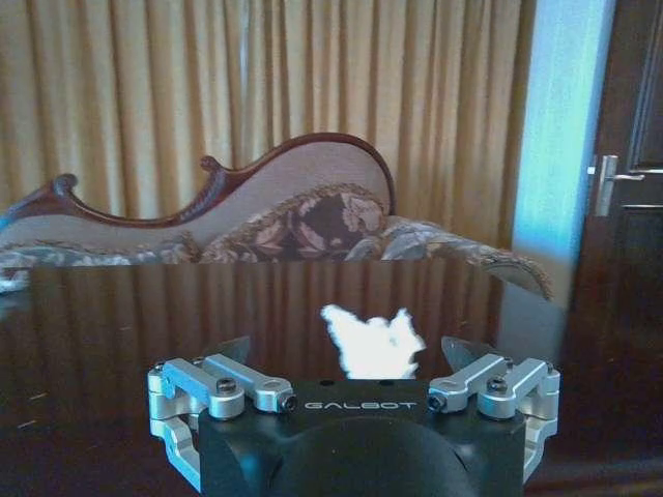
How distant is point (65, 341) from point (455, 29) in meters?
2.540

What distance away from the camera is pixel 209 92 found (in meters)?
2.095

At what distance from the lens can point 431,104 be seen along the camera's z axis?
236.8cm

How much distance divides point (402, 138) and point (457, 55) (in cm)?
55.8

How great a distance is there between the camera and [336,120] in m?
2.281

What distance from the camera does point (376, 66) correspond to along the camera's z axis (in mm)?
2261

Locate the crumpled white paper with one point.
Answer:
(372, 342)

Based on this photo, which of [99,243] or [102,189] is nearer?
[99,243]

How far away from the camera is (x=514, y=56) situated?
2.341 metres

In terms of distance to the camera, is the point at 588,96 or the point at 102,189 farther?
the point at 102,189

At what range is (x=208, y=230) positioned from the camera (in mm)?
1677

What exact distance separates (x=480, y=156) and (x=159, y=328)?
96.93 inches

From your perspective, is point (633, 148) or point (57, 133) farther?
point (57, 133)

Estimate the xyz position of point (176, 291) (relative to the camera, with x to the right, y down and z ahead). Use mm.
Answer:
(-174, 47, 469)

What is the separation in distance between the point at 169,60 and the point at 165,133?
1.181 ft

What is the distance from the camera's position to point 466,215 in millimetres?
2525

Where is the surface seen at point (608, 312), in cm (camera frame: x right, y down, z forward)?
(117.9, 25.6, 168.2)

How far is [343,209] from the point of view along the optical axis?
152.7 centimetres
